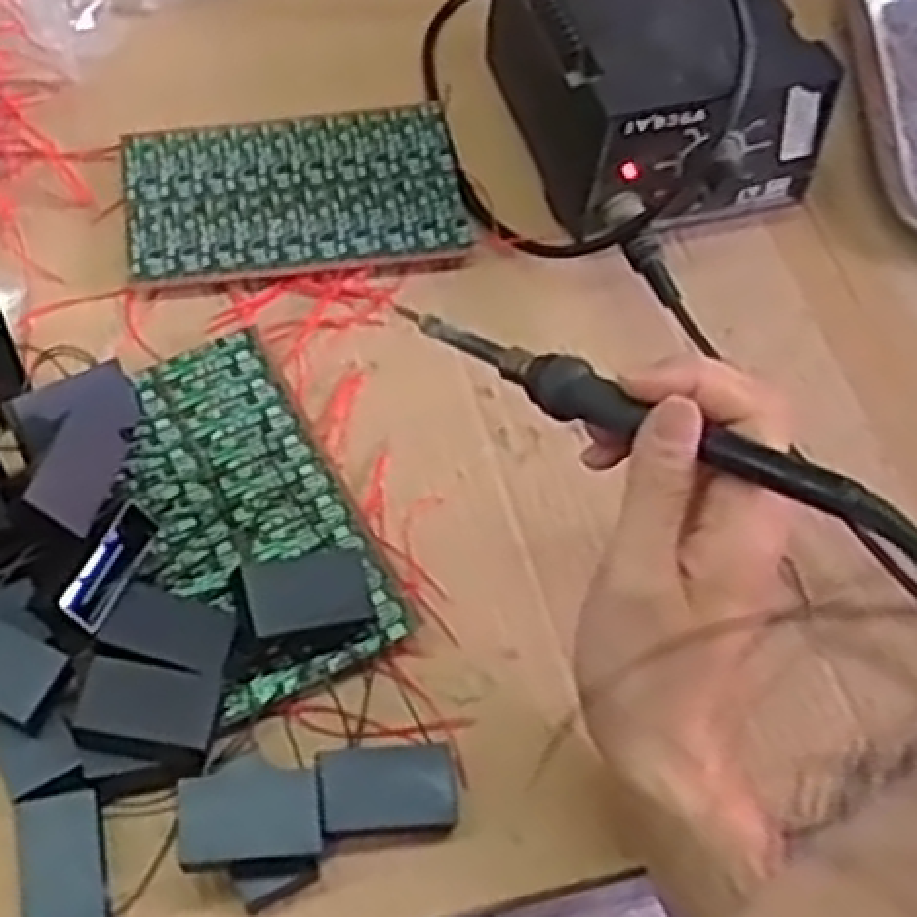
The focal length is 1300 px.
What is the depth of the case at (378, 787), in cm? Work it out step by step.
Edges: (318, 795), (459, 785)
Actual span ≈ 5.1 cm
Apparent span = √((459 − 318)² + (795 − 785)²) = 141 px
Depth = focal length × actual span / apparent span = 1300 × 5.1 / 141 = 47.0 cm
